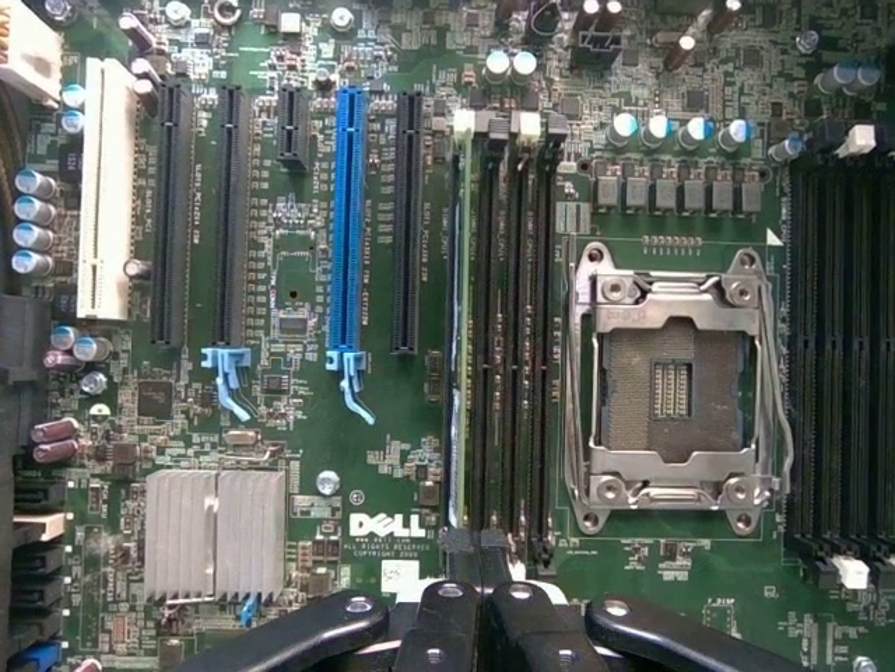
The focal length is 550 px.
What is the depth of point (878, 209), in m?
0.202
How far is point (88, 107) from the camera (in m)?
0.181
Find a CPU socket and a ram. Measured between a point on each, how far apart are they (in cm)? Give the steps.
CPU socket: at (673, 370), depth ~ 19.9 cm
Ram: at (460, 350), depth ~ 19.2 cm
Difference across the image ~ 7.7 cm
Depth difference = 19.9 - 19.2 = 0.7 cm
Straight-line distance = sqrt(difference across the image**2 + depth difference**2) = sqrt(7.7**2 + 0.7**2) = 7.7 cm
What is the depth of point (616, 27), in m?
0.201
